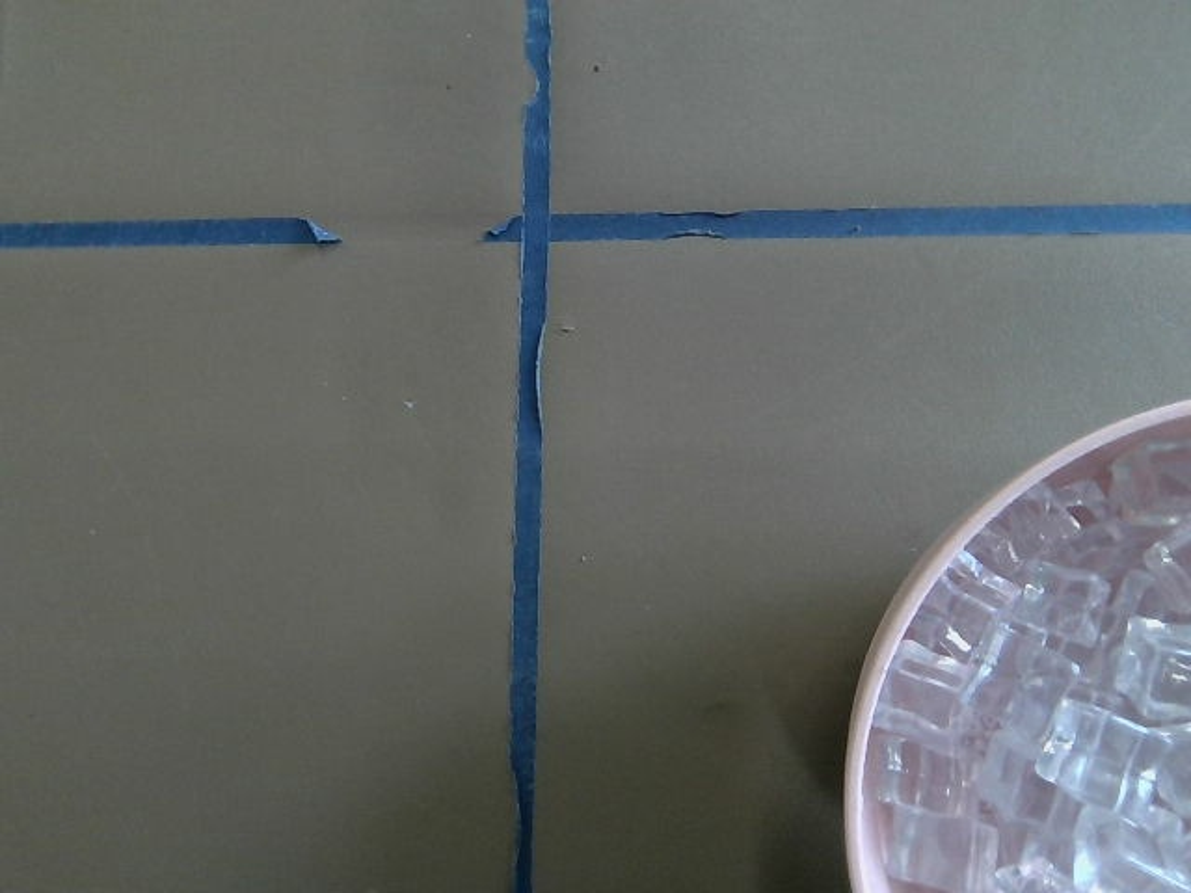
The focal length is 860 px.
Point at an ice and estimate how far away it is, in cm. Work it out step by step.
Position in the image: (936, 851)
Edges: (887, 841), (995, 862)
Size in pixels = √((995 - 887)² + (862 - 841)²) = 110 px
True size ≈ 3.1 cm
Distance = focal length · true size / size in pixels = 860 · 3.1 / 110 = 24.2 cm
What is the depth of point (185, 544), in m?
0.327
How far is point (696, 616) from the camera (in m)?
0.308
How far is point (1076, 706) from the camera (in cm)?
23.8
